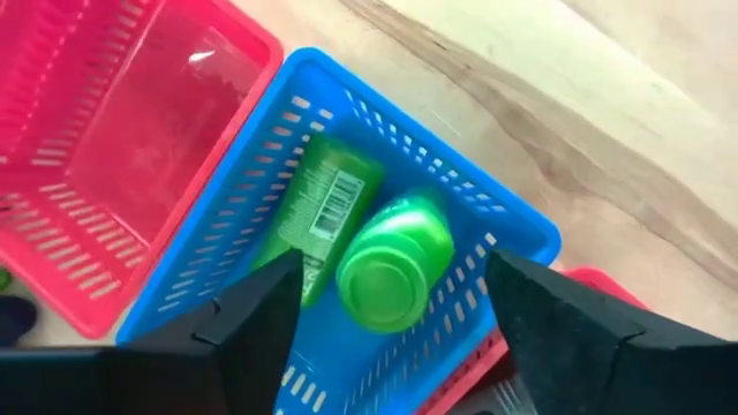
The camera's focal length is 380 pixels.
* **sideways move to the green bottle at (398, 255):** 0.2 cm left
* **TCP lateral offset to the red basket at (136, 75):** 13.7 cm left
* **fingertip plane to the red basket at (136, 75):** 11.9 cm
* **the blue basket at (360, 372) horizontal side vs hand:** left
